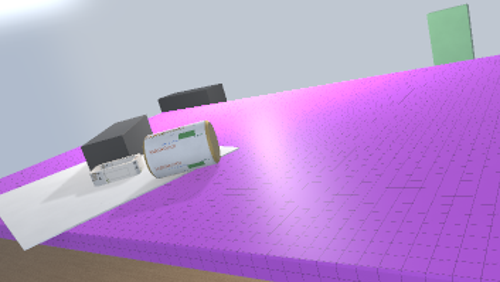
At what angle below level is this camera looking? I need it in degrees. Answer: 13°
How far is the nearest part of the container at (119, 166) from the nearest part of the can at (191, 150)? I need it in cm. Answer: 6.0 cm
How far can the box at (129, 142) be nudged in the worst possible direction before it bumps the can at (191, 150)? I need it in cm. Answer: 12.9 cm
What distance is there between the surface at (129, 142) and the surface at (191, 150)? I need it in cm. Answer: 25.8 cm
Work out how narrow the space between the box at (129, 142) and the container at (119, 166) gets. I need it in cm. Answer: 1.7 cm
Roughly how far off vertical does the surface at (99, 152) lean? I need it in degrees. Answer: 0°
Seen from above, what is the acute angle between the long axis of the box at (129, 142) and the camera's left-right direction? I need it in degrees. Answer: 86°
